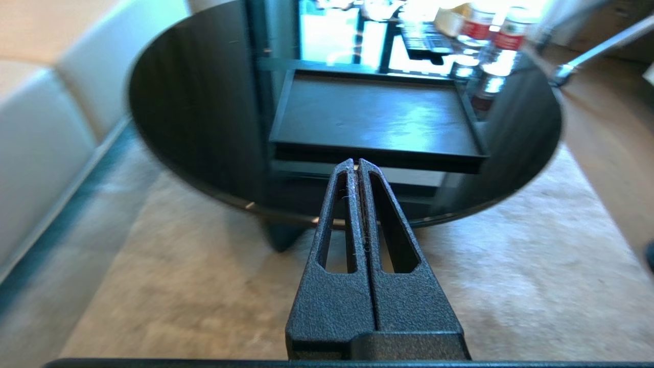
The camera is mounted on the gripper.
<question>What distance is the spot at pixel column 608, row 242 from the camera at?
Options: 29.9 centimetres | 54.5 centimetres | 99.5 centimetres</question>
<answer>99.5 centimetres</answer>
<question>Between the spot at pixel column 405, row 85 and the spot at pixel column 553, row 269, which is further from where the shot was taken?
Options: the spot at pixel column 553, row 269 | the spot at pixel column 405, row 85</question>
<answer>the spot at pixel column 553, row 269</answer>
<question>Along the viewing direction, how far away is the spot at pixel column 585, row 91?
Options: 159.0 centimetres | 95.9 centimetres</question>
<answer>159.0 centimetres</answer>
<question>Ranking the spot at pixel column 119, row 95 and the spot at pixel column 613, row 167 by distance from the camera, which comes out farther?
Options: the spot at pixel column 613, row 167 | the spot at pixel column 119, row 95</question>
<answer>the spot at pixel column 613, row 167</answer>
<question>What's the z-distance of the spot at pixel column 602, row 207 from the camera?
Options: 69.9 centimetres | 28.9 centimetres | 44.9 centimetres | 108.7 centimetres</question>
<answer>108.7 centimetres</answer>
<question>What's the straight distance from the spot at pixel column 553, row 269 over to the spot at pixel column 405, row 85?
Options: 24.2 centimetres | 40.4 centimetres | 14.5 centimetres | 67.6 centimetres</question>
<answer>67.6 centimetres</answer>
